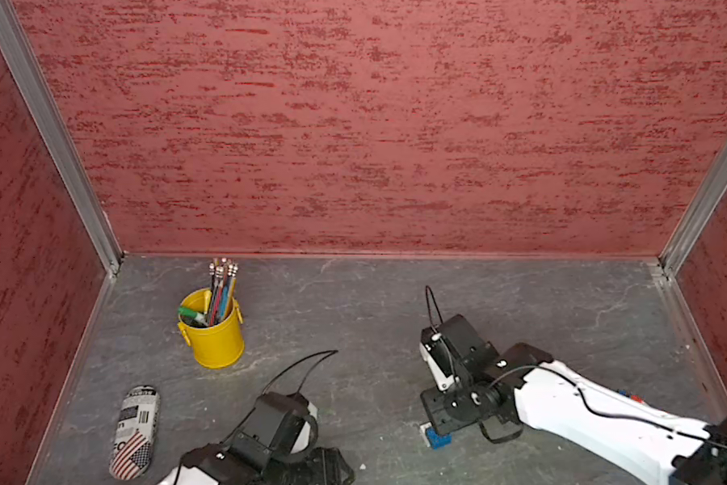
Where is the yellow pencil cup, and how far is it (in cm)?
(220, 345), 102.5 cm
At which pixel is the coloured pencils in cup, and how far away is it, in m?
(224, 272), 0.970 m
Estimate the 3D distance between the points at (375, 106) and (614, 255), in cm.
63.0
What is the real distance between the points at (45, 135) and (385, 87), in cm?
59.0
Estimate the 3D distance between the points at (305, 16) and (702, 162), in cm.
76.4
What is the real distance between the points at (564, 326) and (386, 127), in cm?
50.5
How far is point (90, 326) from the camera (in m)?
1.18
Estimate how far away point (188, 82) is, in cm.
96.4
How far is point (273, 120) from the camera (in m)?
1.01
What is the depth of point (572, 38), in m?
0.90
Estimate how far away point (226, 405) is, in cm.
100.9
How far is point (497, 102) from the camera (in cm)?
98.6
